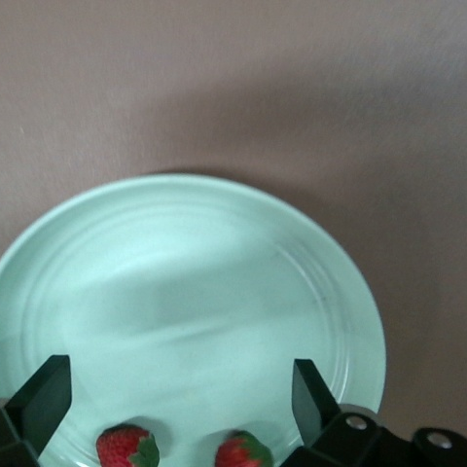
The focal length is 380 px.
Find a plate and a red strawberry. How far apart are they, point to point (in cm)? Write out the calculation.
Plate: pixel (182, 289), depth ≈ 19.2 cm
Red strawberry: pixel (126, 445), depth ≈ 20.0 cm
Gap across the image ≈ 9.0 cm
Depth gap = 20.0 − 19.2 = 0.8 cm
Total distance = √(gap across the image² + depth gap²) = √(9.0² + 0.8²) = 9.0 cm
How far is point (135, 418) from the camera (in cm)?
21.2
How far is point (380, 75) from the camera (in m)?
0.17
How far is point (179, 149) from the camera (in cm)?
17.9
